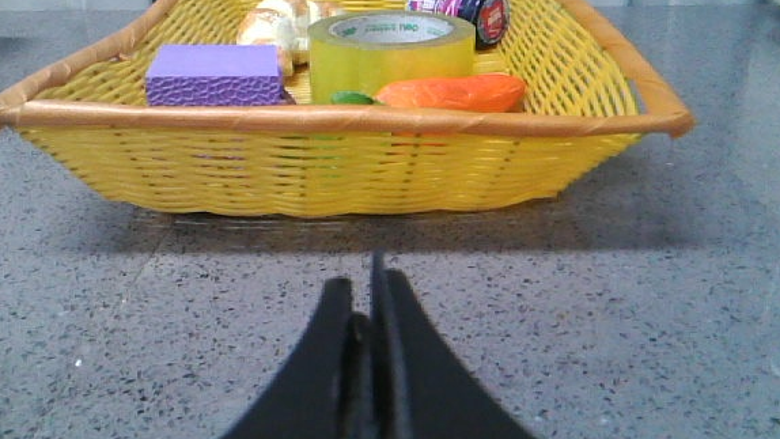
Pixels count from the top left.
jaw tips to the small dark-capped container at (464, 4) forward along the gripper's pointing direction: 44.1 cm
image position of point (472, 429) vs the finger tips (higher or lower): lower
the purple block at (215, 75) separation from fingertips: 20.9 cm
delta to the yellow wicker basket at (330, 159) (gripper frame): 1.4 cm left, 3.4 cm down, 16.1 cm forward
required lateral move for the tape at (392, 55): right
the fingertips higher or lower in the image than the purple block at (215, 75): lower
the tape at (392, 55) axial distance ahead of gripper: 28.7 cm
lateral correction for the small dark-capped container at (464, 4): right
